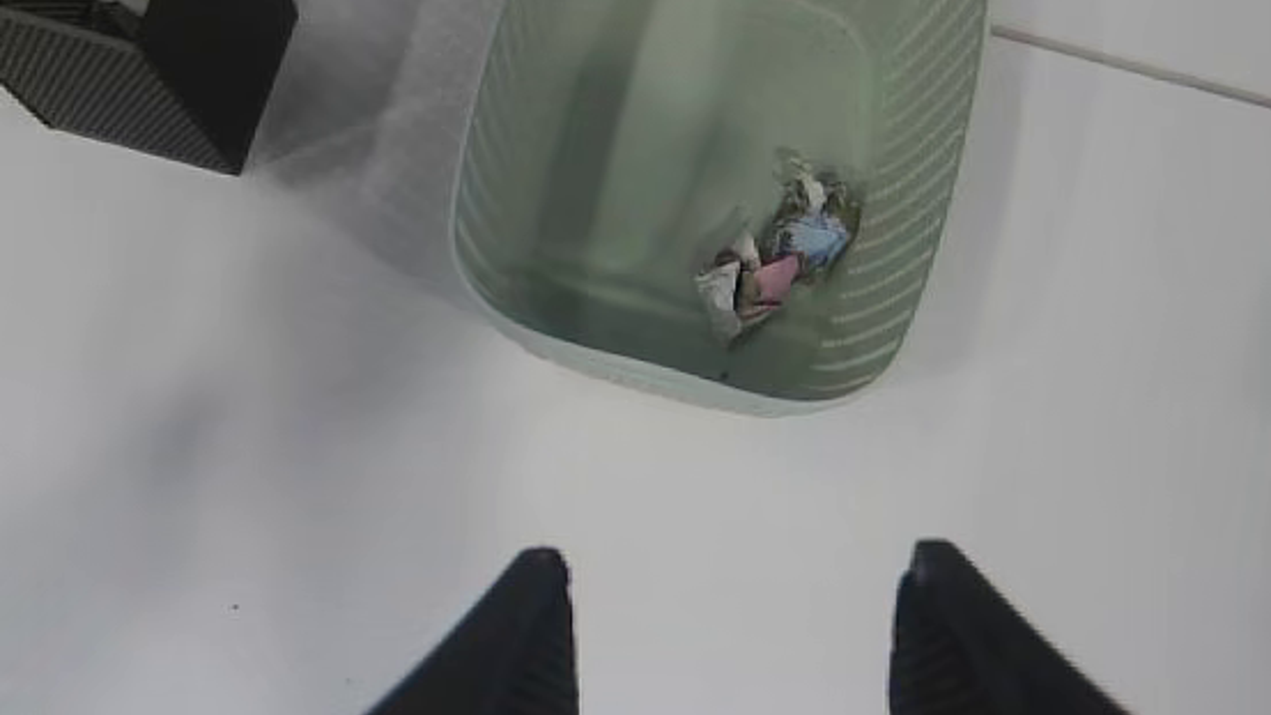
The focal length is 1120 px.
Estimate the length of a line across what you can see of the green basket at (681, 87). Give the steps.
True span: about 15.8 cm
Opposite edges: (495, 38), (959, 160)
Apparent span = sqrt((959 - 495)^2 + (160 - 38)^2) = 480 px
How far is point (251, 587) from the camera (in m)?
0.39
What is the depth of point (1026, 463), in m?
0.45
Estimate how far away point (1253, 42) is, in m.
0.51
